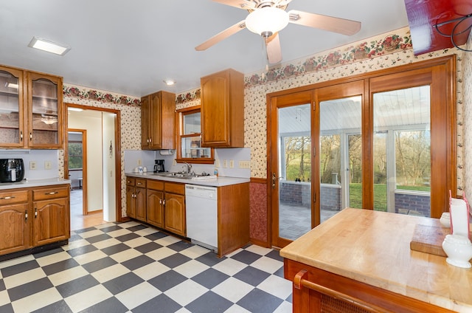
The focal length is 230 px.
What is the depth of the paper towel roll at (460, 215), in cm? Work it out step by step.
Edges: (459, 198), (460, 235)
Physical size ≈ 14.7 cm
Size in pixels = √((460 − 459)² + (235 − 198)²) = 37 px
Depth = focal length × physical size ÷ size in pixels = 230 × 14.7 ÷ 37 = 91.4 cm
